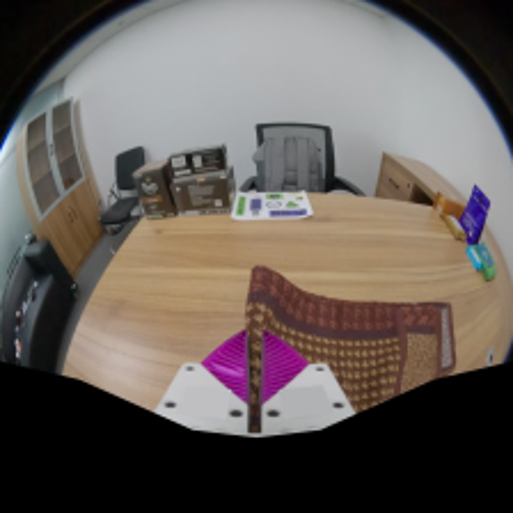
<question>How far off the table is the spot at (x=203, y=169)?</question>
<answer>Around 11.9 cm.</answer>
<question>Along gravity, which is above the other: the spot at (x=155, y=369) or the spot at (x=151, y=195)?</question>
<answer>The spot at (x=151, y=195).</answer>
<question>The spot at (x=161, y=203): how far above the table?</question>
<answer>Around 4.8 cm.</answer>
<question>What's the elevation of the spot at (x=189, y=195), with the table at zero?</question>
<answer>Around 6.0 cm.</answer>
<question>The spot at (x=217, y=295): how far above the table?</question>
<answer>Around 0.0 cm.</answer>
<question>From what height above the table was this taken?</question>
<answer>Around 26.0 cm.</answer>
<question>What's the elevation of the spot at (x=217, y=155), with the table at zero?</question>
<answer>Around 14.6 cm.</answer>
